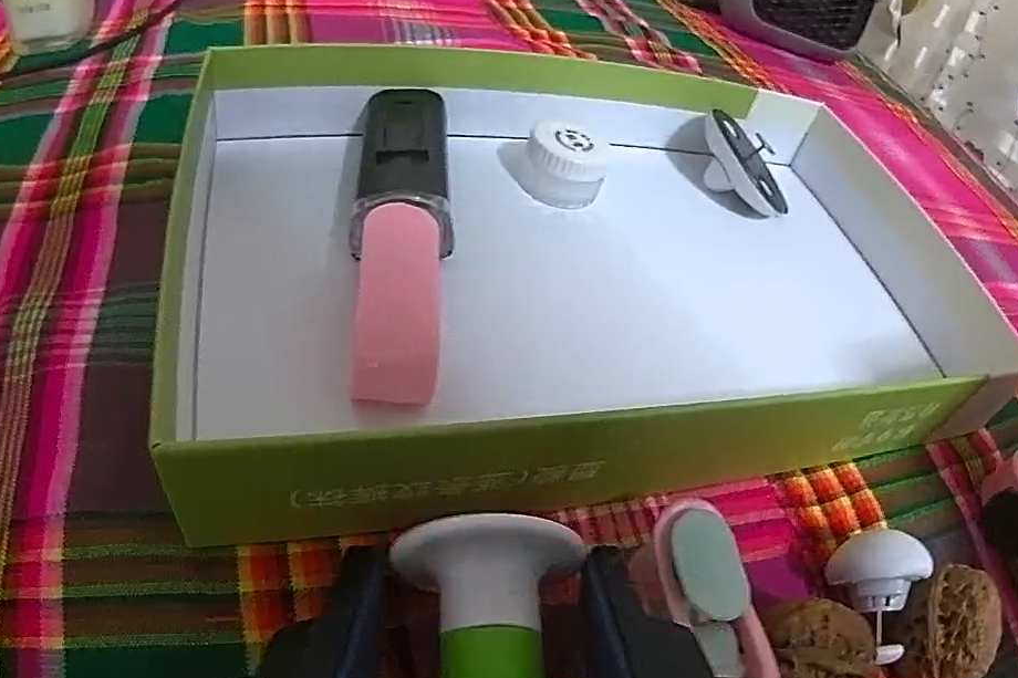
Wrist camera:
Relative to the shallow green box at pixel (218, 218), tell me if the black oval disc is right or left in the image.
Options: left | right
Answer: right
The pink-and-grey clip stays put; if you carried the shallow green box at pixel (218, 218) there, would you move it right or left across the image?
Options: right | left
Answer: right
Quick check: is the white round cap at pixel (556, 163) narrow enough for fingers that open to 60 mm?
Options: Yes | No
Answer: Yes
